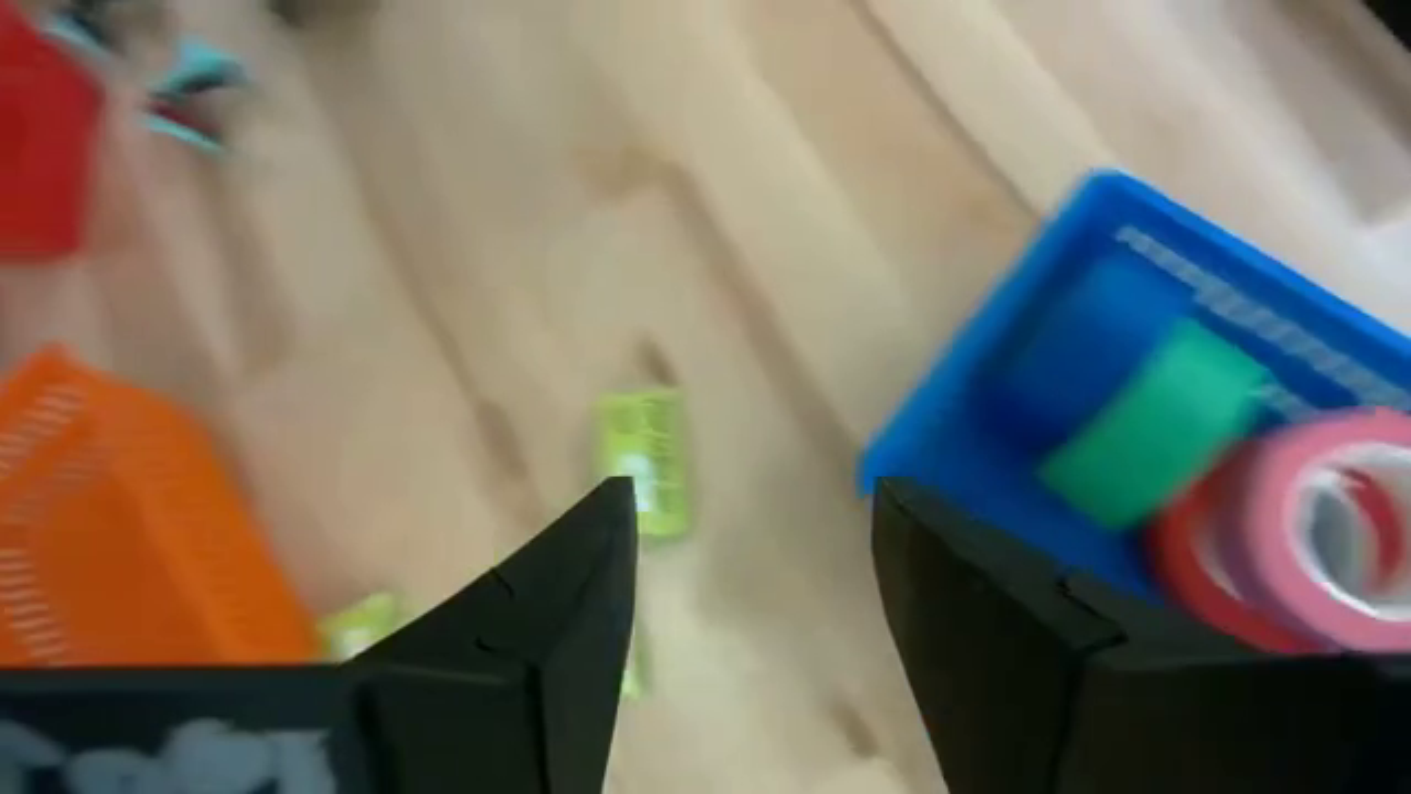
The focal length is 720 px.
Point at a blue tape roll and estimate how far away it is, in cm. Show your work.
Pixel: (1081, 349)
Opposite edges: (1042, 309), (1122, 385)
Size in pixels = sqrt((1122 - 1042)**2 + (385 - 309)**2) = 110 px
Physical size ~ 2.8 cm
Distance from the camera = focal length * physical size / size in pixels = 720 * 2.8 / 110 = 18.3 cm
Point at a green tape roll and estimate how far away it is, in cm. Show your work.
Pixel: (1182, 409)
Opposite edges: (1082, 510), (1238, 351)
Size in pixels = sqrt((1238 - 1082)**2 + (510 - 351)**2) = 223 px
Physical size ~ 5.7 cm
Distance from the camera = focal length * physical size / size in pixels = 720 * 5.7 / 223 = 18.4 cm
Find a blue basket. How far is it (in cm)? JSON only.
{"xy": [1334, 356], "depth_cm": 19.3}
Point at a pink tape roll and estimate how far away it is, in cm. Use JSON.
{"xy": [1359, 440], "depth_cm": 18.1}
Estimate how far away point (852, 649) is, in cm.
24.3
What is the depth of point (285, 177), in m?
0.320
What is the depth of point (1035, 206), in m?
0.258
